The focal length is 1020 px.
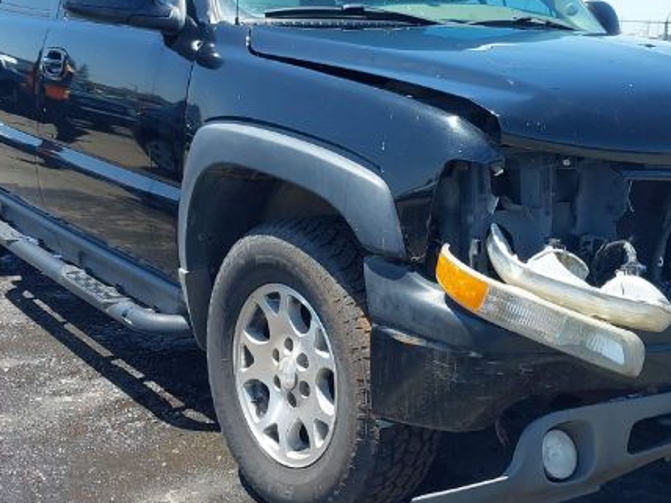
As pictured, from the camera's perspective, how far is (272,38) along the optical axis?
319 cm

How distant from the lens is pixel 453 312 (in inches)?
97.4

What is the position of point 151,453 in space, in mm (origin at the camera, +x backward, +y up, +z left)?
(-3803, -726, 663)

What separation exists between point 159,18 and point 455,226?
1.47m

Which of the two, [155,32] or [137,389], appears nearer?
[155,32]

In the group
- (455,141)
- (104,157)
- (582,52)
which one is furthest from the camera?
(104,157)

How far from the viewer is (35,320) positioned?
5.36 metres

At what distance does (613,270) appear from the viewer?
8.66 ft

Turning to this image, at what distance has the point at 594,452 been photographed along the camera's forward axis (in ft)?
8.26

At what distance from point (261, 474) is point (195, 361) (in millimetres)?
1686

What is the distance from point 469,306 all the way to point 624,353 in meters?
0.37

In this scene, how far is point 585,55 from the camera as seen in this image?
10.0 feet

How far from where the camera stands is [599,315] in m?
2.31

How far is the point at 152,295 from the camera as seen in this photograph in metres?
3.88

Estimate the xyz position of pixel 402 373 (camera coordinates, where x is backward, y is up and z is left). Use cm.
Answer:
(-261, -31, -17)

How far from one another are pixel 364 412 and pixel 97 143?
71.9 inches

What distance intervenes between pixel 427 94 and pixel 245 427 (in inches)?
50.7

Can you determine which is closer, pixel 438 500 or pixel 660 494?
pixel 438 500

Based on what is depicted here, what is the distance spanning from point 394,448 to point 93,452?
1.44 metres

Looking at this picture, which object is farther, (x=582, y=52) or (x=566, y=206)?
(x=582, y=52)

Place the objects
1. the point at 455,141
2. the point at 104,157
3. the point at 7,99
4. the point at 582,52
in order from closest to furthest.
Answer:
the point at 455,141 → the point at 582,52 → the point at 104,157 → the point at 7,99

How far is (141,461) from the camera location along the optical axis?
12.3ft

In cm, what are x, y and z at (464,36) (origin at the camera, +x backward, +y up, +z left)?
(-332, 71, -43)
